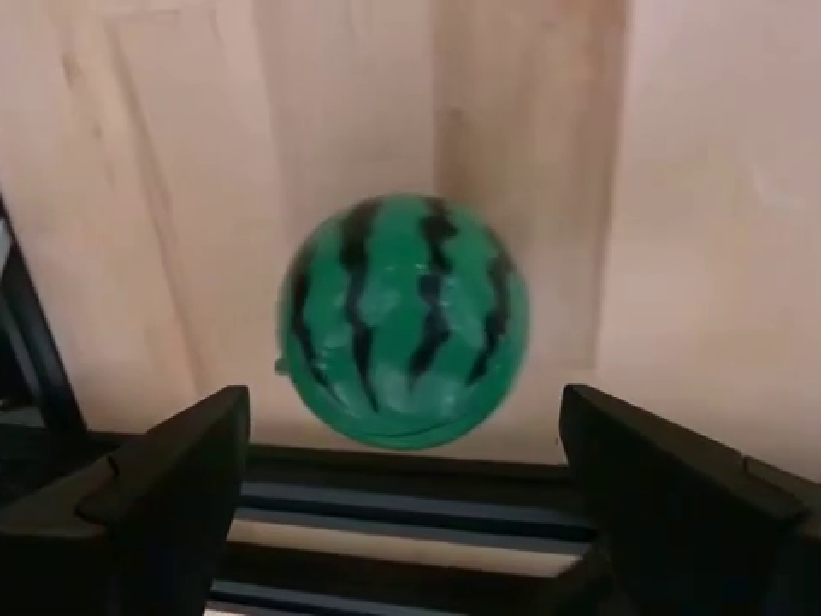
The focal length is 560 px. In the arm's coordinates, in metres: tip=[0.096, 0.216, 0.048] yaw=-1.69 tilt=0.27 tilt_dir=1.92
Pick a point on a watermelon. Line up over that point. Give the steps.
Watermelon: at (402, 322)
Going straight down, the gripper lands at: (414, 407)
Gap right in the picture ≈ -0.004 m
Gap up in the picture ≈ 0.017 m
Picture right, in the arm's axes = (cos(yaw), sin(yaw)) = (cos(-1.69), sin(-1.69)) = (-0.119, -0.993)
Picture up, in the arm's axes = (-sin(yaw), cos(yaw)) = (0.993, -0.119)
Move = gap right * picture right + gap up * picture up = -0.004 * (-0.119, -0.993) + 0.017 * (0.993, -0.119) = (0.017, 0.002) m
New position = tip + move = (0.096, 0.216) + (0.017, 0.002) = (0.113, 0.218) m
Distance to move = sqrt(0.017^2 + 0.002^2) = 0.017 m
Lined up before moving (within 0.02 m)? 0.017 < 0.02, so yes
